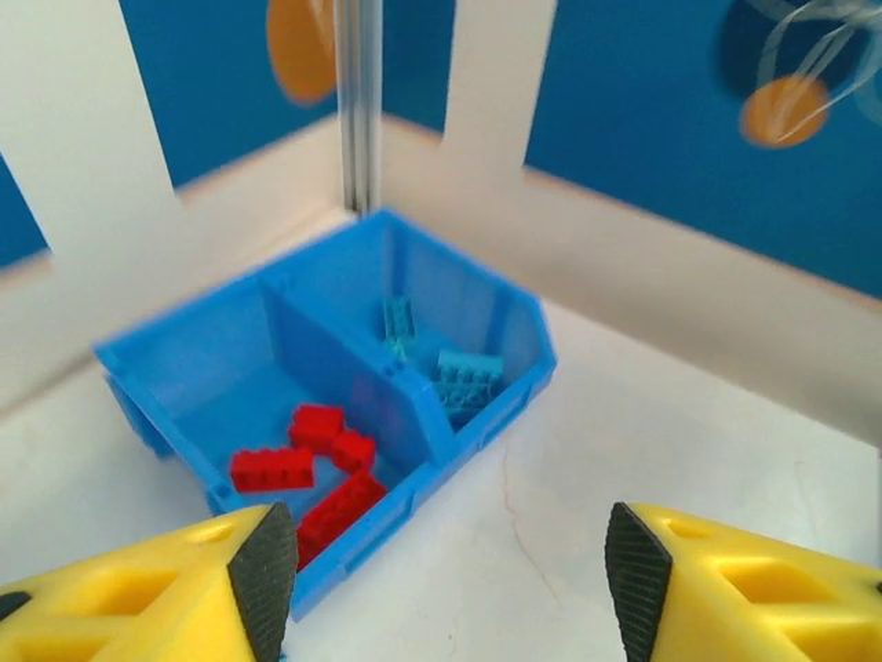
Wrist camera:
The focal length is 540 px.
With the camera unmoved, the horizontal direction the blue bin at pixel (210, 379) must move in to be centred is right.
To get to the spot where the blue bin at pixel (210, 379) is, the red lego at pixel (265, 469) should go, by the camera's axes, 7.1 cm to the left, 6.6 cm up and 6.3 cm forward.
